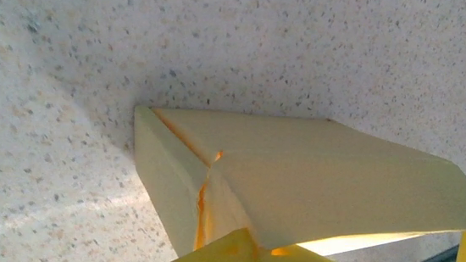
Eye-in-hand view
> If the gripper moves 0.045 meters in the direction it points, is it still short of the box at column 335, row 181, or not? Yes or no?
no
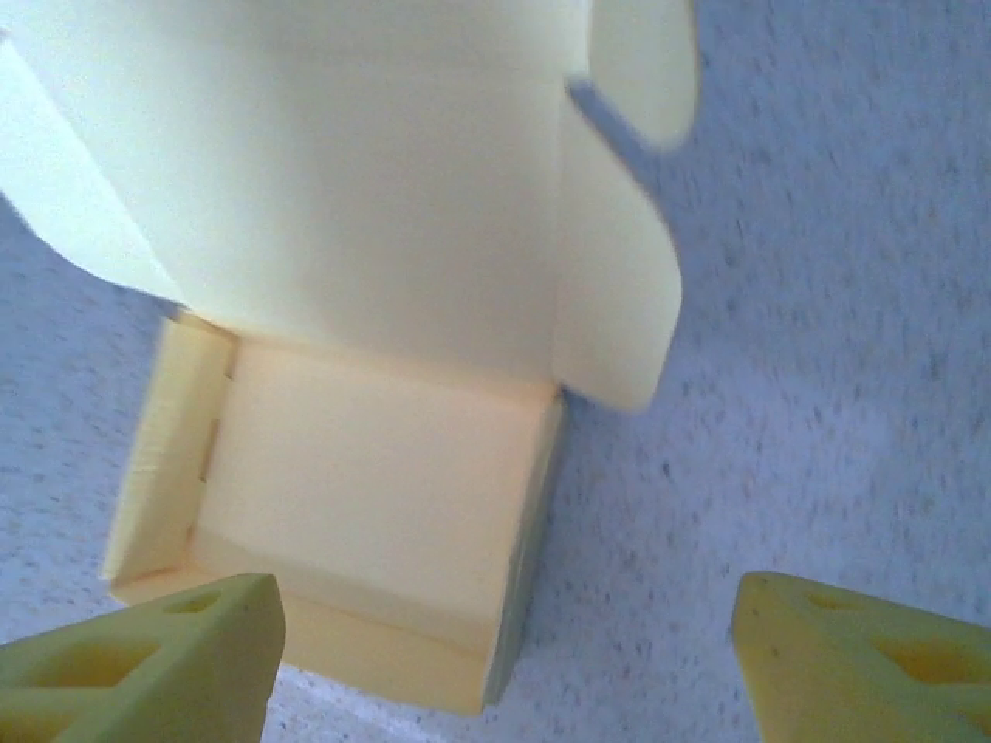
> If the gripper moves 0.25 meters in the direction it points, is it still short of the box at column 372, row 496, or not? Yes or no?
no
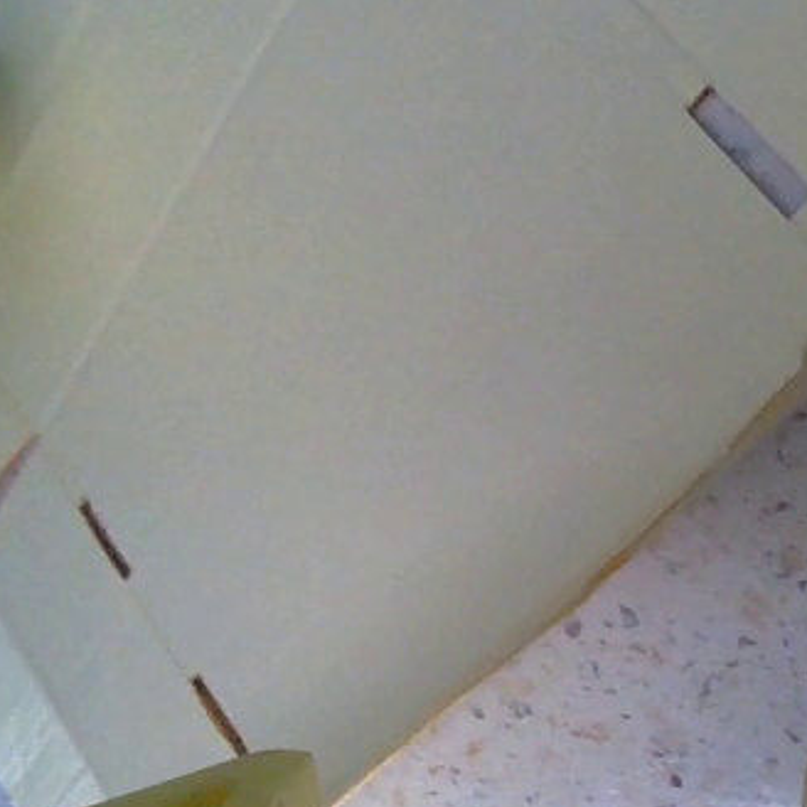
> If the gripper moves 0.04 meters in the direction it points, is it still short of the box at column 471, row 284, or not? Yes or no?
yes
